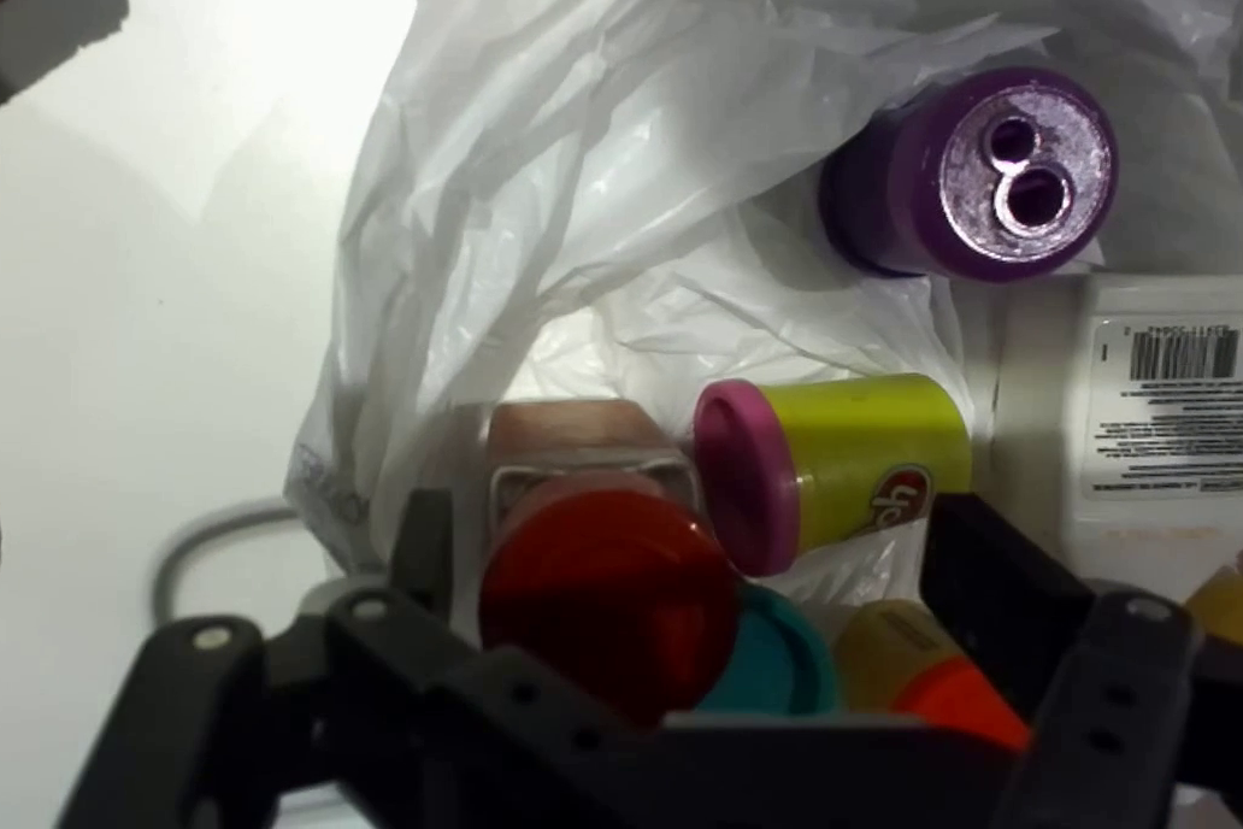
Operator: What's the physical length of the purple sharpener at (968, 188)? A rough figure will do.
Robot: I make the purple sharpener at (968, 188) about 66 mm.
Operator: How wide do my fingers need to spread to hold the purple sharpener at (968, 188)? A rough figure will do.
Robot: roughly 41 mm
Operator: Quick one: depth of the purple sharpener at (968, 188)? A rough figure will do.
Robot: Maybe 184 mm.
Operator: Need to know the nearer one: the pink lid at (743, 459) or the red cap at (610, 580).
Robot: The red cap.
